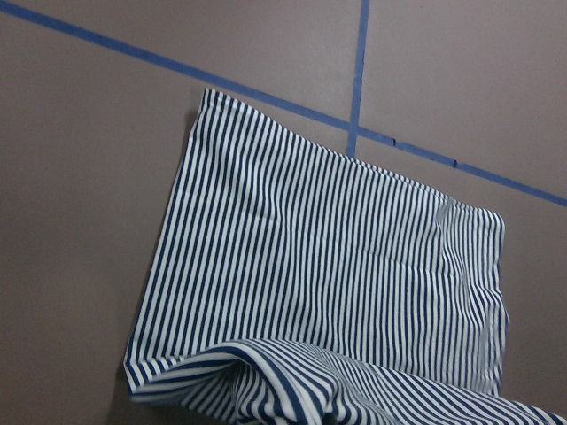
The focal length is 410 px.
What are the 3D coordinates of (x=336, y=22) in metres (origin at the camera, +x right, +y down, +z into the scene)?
(0.056, -0.205, 0.439)

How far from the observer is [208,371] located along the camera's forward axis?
272 millimetres

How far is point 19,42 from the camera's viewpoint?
32.3 cm

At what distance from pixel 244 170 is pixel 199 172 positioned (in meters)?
0.039

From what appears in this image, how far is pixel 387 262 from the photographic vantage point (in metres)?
0.392

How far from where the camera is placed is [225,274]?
33.5 cm

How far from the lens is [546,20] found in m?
0.570

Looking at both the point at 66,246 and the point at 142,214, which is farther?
the point at 142,214

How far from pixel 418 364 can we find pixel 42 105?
386 millimetres

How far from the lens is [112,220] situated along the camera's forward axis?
1.045 feet

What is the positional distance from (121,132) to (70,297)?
0.134 meters

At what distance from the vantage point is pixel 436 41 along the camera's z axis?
48.6 cm

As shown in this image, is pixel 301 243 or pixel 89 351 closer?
pixel 89 351

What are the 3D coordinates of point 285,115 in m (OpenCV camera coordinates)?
(0.002, -0.095, 0.392)

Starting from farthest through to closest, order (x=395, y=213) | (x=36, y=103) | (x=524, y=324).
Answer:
1. (x=524, y=324)
2. (x=395, y=213)
3. (x=36, y=103)

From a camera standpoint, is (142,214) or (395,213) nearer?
(142,214)

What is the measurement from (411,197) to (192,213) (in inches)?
8.58

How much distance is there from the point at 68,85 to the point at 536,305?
0.506 m

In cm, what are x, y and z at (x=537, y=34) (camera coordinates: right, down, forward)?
(34.4, -24.5, 55.6)

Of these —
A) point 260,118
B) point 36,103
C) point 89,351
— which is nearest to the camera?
point 89,351

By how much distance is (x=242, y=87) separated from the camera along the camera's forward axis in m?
0.383

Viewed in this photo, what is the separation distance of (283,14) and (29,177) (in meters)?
0.281

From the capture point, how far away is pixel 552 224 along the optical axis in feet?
1.589
